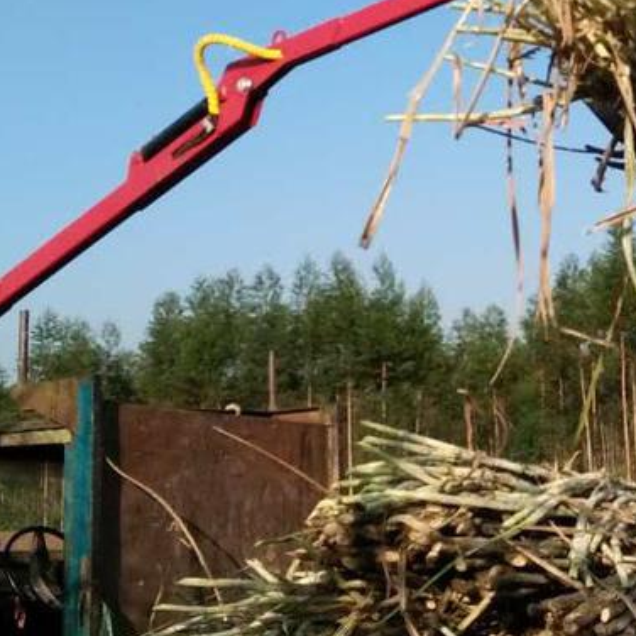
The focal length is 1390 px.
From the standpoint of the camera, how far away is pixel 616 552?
4212 millimetres

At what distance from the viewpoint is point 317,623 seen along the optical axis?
4.54 metres

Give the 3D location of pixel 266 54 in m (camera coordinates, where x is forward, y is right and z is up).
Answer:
(6.18, -0.23, 1.18)

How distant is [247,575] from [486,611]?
1.59 meters

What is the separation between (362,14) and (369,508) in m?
2.38

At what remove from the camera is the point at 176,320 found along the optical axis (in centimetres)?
2951

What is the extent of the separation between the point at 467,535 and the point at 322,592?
57cm

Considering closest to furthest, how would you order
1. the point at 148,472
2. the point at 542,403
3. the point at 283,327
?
1. the point at 148,472
2. the point at 542,403
3. the point at 283,327

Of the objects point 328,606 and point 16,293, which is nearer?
point 328,606

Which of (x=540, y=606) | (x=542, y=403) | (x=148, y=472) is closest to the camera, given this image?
(x=540, y=606)

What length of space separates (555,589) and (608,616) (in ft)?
0.80

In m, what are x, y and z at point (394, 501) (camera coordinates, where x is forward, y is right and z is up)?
(4.37, 0.24, -0.57)

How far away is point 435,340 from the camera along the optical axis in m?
27.7

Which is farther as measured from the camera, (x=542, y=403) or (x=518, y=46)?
(x=542, y=403)

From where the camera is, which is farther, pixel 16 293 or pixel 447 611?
pixel 16 293

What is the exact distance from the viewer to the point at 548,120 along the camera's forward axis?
4102 mm

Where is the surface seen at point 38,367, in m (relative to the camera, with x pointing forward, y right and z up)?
(31.77, -6.42, -1.14)

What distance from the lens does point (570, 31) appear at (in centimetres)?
406

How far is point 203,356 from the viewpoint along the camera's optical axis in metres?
28.4

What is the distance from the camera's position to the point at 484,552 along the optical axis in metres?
4.27

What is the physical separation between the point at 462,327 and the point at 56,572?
2522 centimetres

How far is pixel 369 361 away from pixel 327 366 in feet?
3.12

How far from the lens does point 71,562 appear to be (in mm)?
5216
